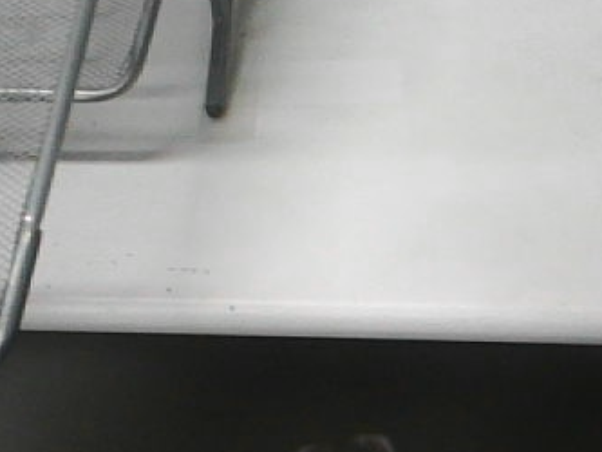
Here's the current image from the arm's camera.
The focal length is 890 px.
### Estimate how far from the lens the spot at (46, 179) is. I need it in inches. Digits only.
13

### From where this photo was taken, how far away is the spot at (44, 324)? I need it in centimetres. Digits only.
42

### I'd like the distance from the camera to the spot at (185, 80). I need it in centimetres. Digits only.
48

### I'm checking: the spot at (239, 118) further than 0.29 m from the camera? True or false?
true

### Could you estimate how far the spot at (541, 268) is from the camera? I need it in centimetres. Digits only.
39

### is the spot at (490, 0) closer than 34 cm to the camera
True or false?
false

